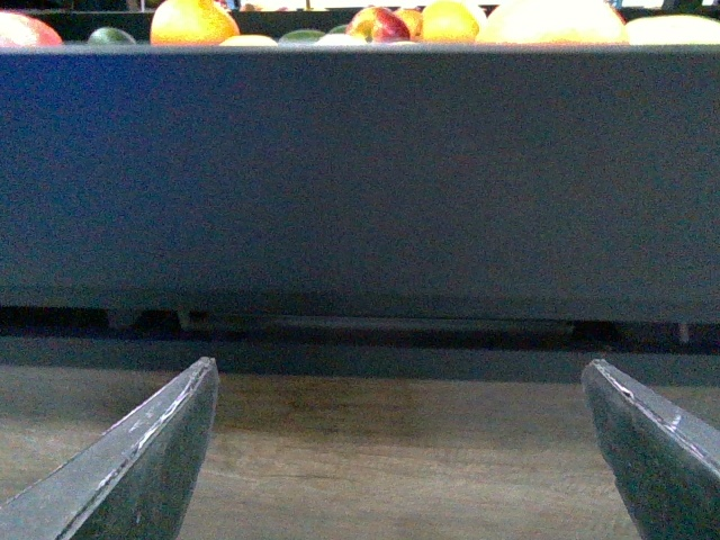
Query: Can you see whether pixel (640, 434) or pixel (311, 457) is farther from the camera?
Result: pixel (311, 457)
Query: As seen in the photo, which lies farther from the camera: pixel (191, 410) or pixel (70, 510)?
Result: pixel (191, 410)
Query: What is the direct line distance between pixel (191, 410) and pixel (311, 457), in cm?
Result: approximately 25.7 centimetres
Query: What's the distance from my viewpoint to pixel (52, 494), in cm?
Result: approximately 6.1 centimetres
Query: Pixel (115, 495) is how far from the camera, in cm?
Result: approximately 6.5 centimetres
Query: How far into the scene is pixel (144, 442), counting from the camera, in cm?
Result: approximately 7.2 centimetres
